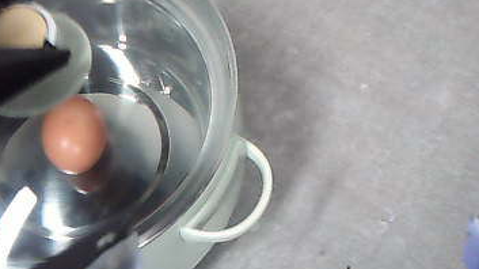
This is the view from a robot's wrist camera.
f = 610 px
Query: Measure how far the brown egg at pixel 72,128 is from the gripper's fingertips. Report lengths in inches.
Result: 13
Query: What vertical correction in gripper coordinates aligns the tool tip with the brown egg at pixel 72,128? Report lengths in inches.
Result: down: 4
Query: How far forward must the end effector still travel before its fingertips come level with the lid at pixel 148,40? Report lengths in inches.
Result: 13
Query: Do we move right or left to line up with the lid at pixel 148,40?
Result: left
